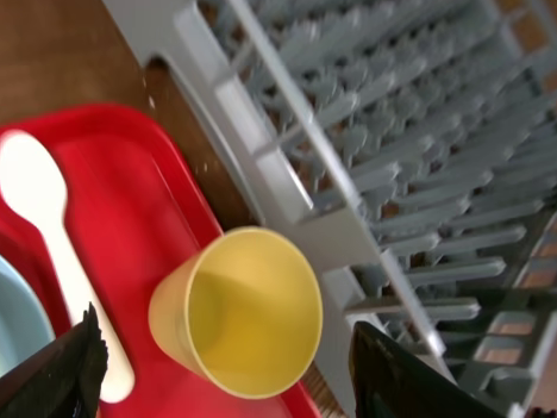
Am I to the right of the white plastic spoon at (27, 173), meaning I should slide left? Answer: yes
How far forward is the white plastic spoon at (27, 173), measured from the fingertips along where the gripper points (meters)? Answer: The white plastic spoon at (27, 173): 0.129 m.
